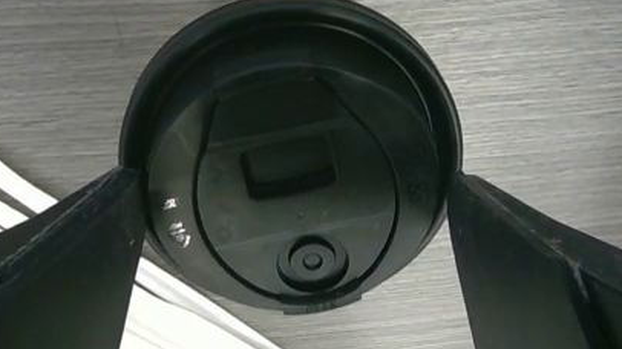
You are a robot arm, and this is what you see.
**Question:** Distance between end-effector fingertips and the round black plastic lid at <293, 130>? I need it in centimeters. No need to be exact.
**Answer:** 2

